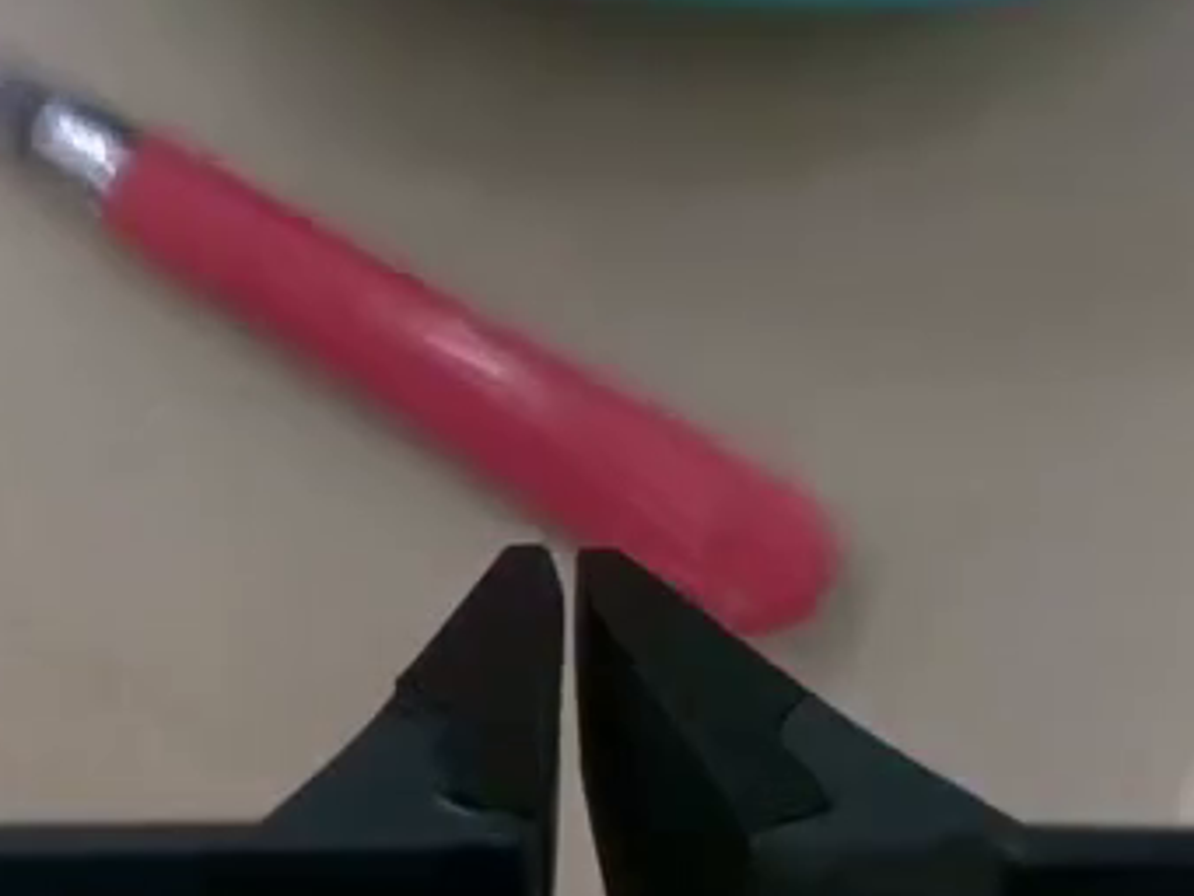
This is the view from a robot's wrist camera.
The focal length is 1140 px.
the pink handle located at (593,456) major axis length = 10.1 cm.
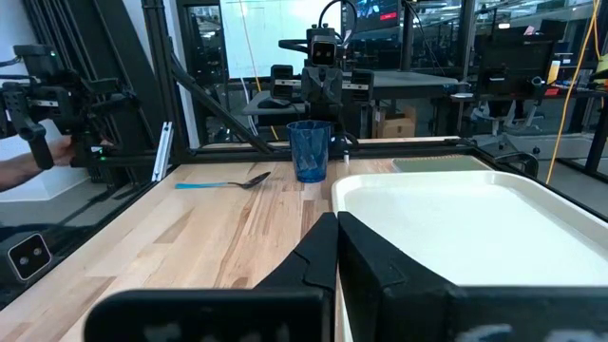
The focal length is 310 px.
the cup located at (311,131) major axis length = 13.4 cm.
